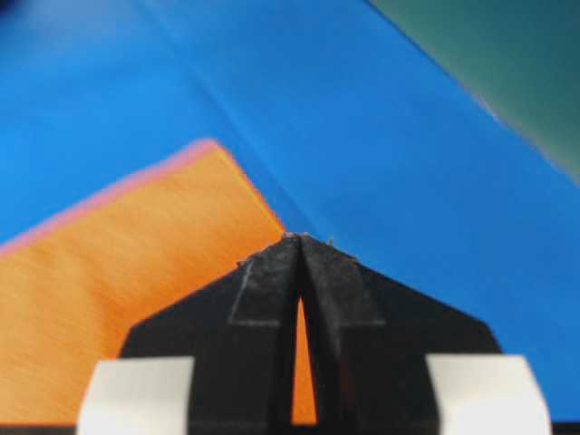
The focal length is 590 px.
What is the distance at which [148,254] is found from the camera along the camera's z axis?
41.0cm

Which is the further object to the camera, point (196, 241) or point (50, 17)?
point (50, 17)

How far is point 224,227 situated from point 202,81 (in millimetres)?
165

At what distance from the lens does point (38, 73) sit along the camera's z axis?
0.55 metres

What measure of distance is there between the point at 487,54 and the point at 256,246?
0.27m

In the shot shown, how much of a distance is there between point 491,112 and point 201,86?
243 millimetres

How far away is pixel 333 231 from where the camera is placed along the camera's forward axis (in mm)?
407

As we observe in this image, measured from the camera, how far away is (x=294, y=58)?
0.52 m

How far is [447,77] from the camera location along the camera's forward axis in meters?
0.49

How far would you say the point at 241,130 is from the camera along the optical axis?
0.48m

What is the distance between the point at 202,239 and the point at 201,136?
0.10m

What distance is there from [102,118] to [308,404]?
311mm

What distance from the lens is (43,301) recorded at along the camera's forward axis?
1.291 ft

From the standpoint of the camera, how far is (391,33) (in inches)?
20.84

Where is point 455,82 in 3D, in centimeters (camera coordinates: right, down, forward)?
(13.9, -11.8, 48.4)

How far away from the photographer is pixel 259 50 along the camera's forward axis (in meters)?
0.53

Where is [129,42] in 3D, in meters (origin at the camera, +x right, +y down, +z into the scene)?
(-0.149, -0.175, 0.559)

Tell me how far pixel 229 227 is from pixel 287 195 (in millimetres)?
50

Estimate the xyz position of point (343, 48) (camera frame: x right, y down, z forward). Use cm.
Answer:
(5.1, -15.8, 52.5)

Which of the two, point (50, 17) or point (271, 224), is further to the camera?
point (50, 17)

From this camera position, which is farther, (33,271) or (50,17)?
(50,17)
